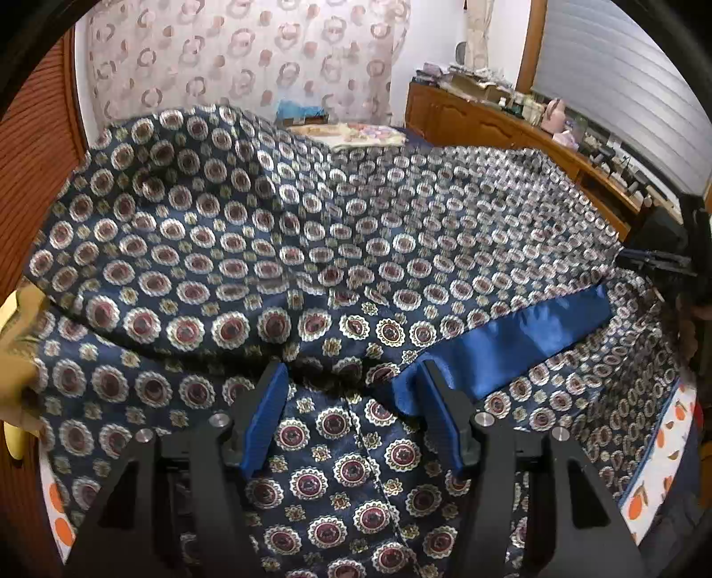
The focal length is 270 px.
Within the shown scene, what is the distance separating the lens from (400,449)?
0.365ft

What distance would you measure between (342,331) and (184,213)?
12.8 centimetres

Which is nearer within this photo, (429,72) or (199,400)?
(199,400)

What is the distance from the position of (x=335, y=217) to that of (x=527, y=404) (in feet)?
0.62

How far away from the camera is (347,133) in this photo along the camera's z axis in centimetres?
112.0

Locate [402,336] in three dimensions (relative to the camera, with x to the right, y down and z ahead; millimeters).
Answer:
(26, 22, 146)

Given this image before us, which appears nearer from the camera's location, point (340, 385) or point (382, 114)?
point (340, 385)

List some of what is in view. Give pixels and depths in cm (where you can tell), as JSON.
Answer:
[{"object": "curtain", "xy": [240, 54]}, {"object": "patterned garment", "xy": [312, 249], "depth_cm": 18.7}]

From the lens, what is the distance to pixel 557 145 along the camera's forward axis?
2.932ft

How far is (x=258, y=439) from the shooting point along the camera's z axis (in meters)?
0.07

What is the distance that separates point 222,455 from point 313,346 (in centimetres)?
7.3

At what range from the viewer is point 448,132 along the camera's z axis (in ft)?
5.12

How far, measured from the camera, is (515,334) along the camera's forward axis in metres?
0.15

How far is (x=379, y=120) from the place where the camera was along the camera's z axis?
183.1 centimetres

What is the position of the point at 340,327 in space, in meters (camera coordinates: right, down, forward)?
(-0.007, 0.016, 0.136)

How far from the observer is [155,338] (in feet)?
0.32

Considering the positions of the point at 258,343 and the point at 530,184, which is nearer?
the point at 258,343

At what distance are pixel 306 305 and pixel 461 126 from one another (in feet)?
6.06
